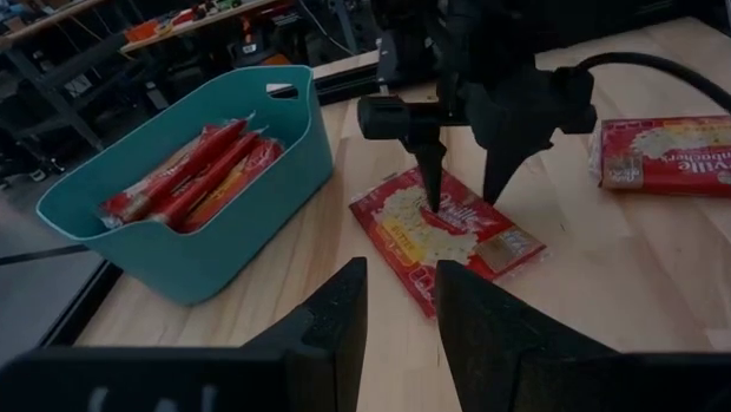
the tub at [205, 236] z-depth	0.335 m
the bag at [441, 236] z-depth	0.333 m
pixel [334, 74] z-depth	0.653 m
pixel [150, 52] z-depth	2.850 m
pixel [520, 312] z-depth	0.071 m
